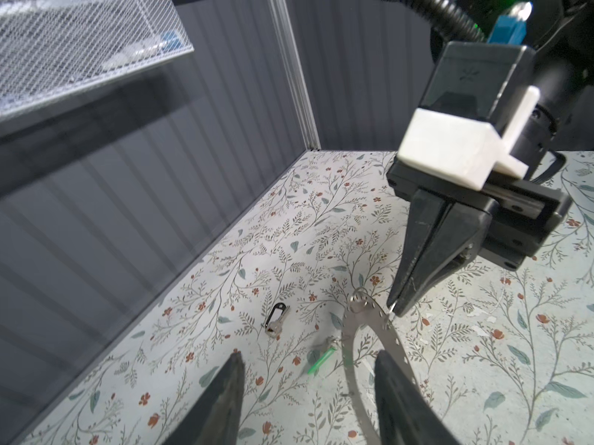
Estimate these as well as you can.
Comparing the table at (492,347) with the spot at (386,373), the object at greater depth is the table at (492,347).
The range from the camera to the spot at (551,122) is 16.0 centimetres.
The camera is separated from the spot at (466,155) by 9.0 centimetres.
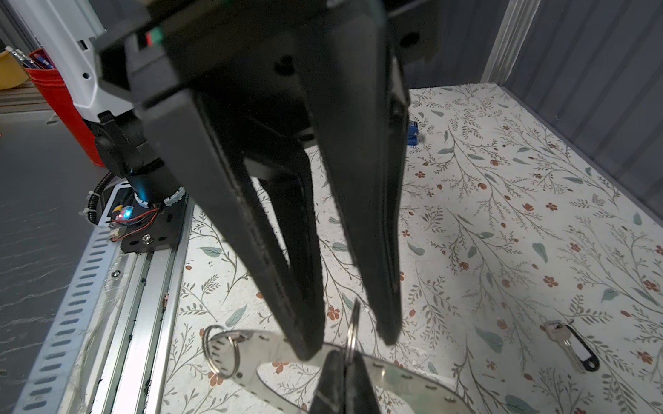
Comparing the black-headed key at (576,353) with the spot at (512,235), the object at greater depth is the spot at (512,235).
The range from the camera to the spot at (641,389) is 28.5 centimetres.
The camera is separated from the spot at (347,78) by 6.4 centimetres.
